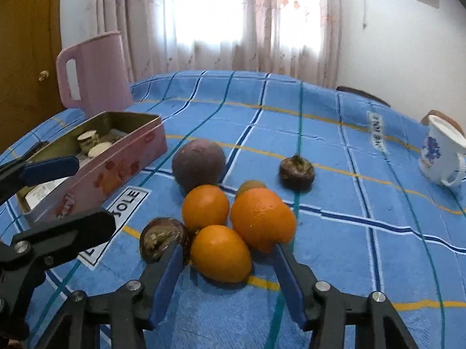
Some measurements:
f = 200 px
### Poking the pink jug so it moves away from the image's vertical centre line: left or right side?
right

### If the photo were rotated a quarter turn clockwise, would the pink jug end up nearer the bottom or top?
top

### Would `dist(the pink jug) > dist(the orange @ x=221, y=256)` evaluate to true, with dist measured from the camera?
yes

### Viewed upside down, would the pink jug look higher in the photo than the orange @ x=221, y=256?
no

